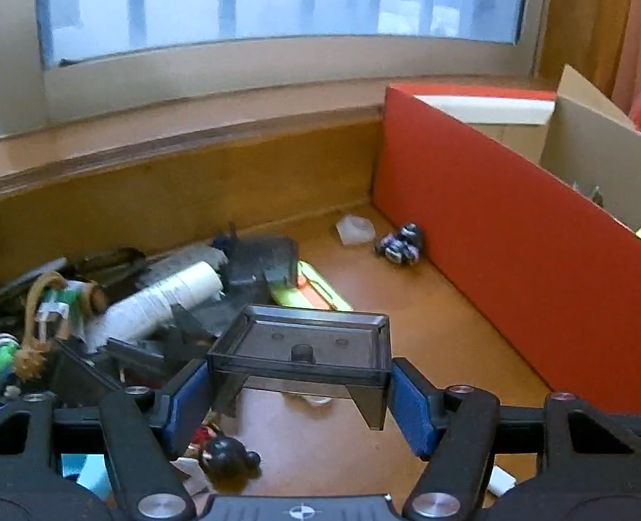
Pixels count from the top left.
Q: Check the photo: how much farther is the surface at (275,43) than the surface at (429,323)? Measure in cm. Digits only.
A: 11.0
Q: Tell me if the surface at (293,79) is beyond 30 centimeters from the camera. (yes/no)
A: Yes
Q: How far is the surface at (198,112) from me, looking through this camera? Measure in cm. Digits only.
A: 37.2
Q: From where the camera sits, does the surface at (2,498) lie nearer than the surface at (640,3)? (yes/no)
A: Yes
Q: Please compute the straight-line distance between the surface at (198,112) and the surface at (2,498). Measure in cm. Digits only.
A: 36.2
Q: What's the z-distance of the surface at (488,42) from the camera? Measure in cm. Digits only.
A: 59.6
